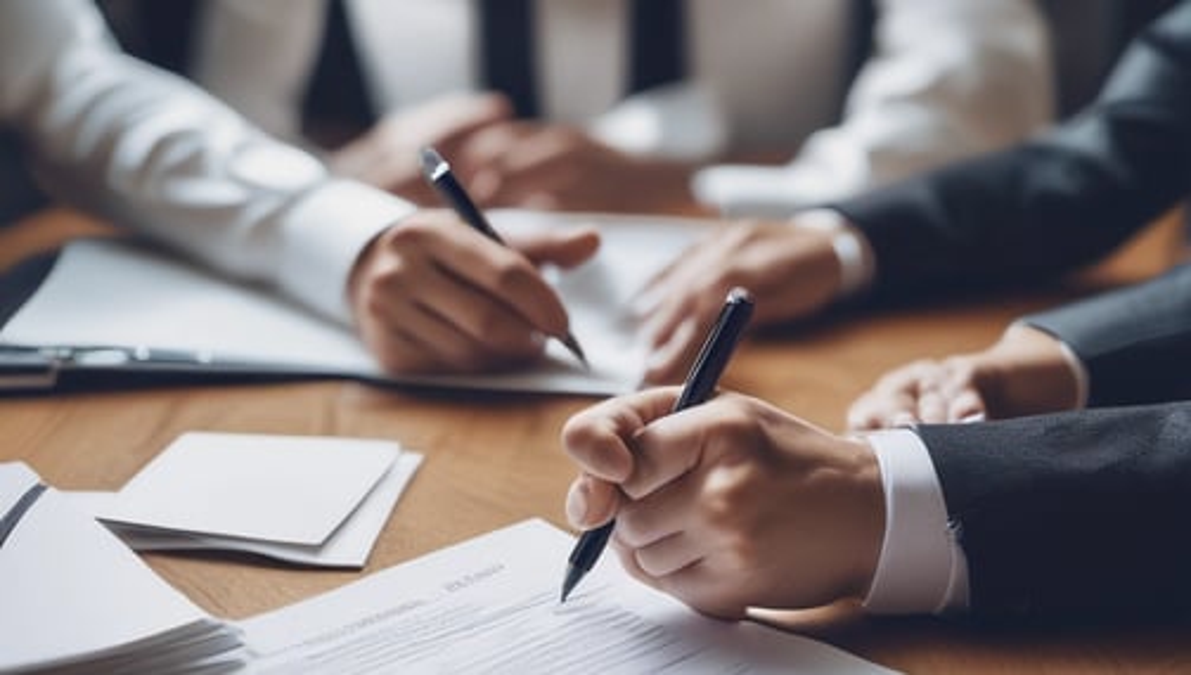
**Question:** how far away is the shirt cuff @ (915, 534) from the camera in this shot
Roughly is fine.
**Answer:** 747 millimetres

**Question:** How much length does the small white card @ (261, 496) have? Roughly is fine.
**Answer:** 140 millimetres

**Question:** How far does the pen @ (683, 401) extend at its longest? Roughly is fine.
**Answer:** 141 millimetres

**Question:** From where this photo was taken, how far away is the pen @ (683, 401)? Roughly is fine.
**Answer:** 761 millimetres

